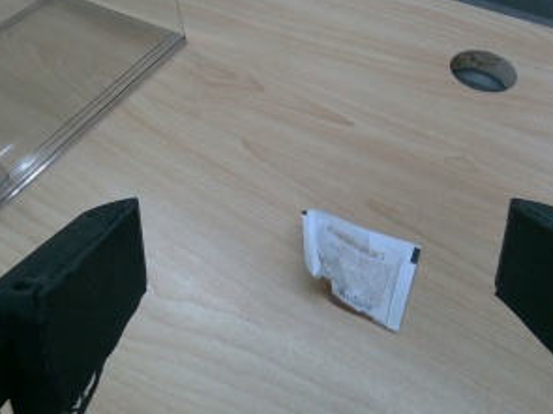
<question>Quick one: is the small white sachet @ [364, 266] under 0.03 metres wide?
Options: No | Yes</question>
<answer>No</answer>
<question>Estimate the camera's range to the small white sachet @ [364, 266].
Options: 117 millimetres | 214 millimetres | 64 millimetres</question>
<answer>214 millimetres</answer>
